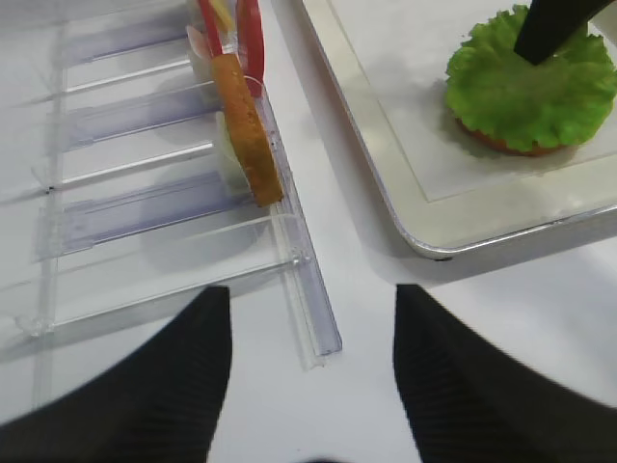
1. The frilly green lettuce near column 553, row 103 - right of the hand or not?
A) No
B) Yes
B
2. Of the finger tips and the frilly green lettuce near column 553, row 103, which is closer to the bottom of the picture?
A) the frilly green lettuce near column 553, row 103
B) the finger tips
B
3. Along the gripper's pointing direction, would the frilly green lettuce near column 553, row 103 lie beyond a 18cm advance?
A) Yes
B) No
A
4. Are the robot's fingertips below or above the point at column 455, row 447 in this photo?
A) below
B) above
B
